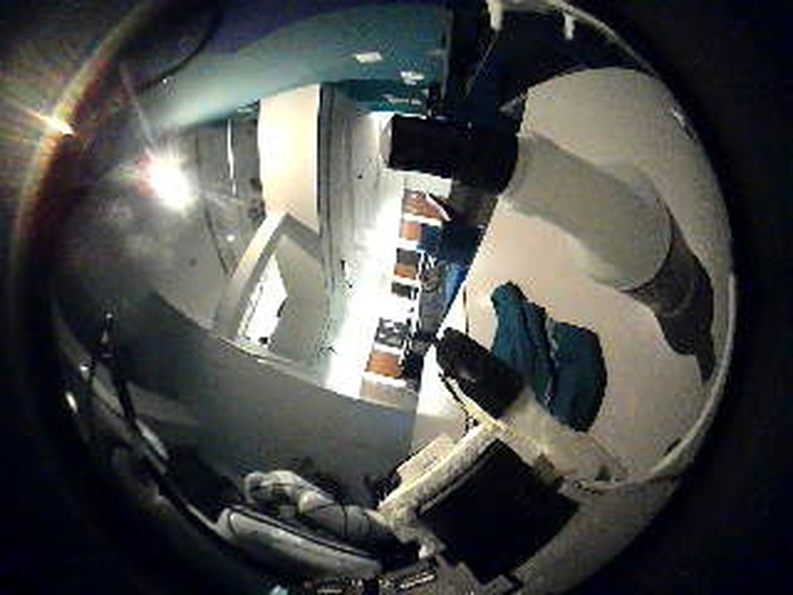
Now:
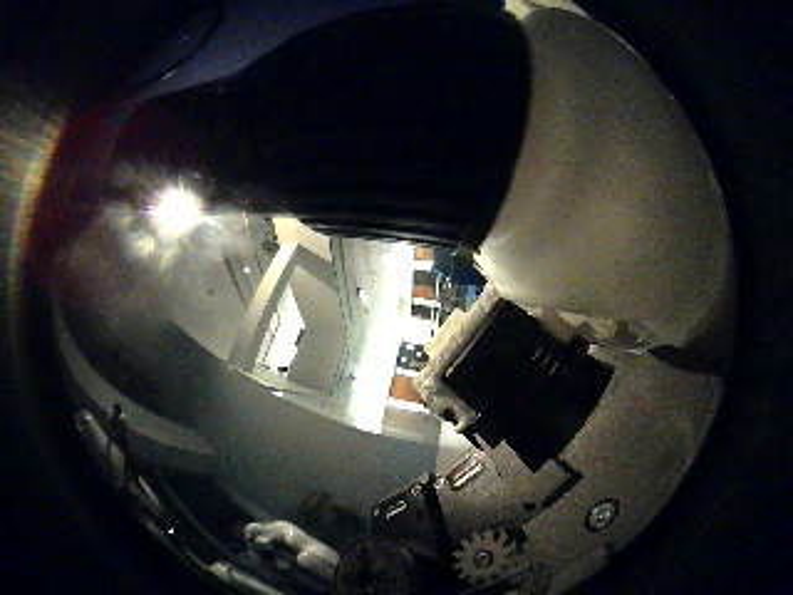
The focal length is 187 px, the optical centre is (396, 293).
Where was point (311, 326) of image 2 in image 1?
[292, 297]
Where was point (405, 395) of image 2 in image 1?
[382, 370]
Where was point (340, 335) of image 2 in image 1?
[322, 308]
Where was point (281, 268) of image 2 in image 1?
[266, 238]
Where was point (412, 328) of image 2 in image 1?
[392, 305]
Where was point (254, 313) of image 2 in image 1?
[236, 283]
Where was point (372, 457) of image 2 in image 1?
[352, 423]
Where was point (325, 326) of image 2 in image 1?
[307, 298]
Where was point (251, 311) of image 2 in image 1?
[234, 280]
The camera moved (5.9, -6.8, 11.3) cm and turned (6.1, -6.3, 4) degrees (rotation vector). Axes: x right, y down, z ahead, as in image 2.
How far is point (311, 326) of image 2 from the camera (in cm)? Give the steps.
Same point in image 1: (292, 297)
Lens distortion: too large to triangulate
Depth ≈ 389.2 cm
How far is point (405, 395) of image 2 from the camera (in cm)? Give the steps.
Same point in image 1: (382, 370)
Lens distortion: small
Without the rotation = (382, 370) rotated by (-6.1, 6.3, -4) degrees = (409, 395)
Shift in x = 409 - 405 = 4 px, too small to triangulate
Depth ≈ 456.2 cm
